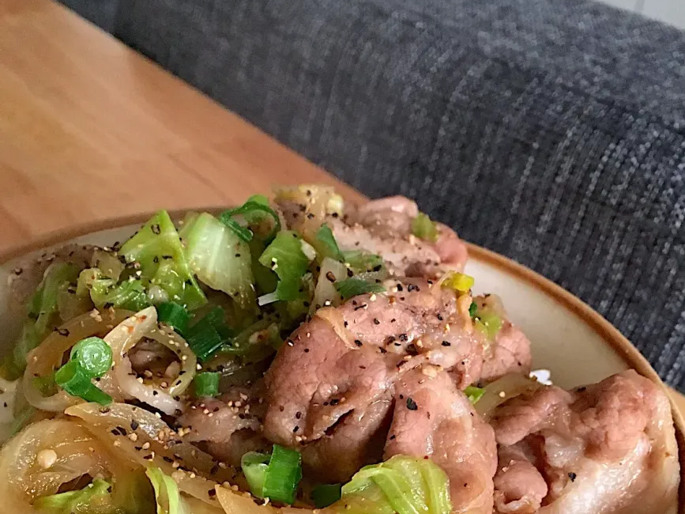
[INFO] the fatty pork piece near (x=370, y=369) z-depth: 27.3 centimetres.
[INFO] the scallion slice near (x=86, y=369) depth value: 26.4 centimetres.
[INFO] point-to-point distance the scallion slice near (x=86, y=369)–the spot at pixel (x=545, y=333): 12.6 centimetres.
